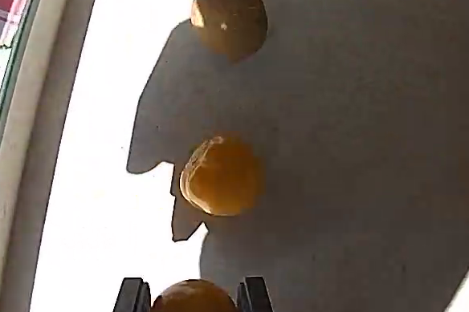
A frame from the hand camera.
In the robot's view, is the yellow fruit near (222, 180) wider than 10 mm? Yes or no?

Yes

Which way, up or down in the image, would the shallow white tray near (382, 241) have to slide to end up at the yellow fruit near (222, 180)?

Up

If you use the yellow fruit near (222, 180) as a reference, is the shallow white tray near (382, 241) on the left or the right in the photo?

Right

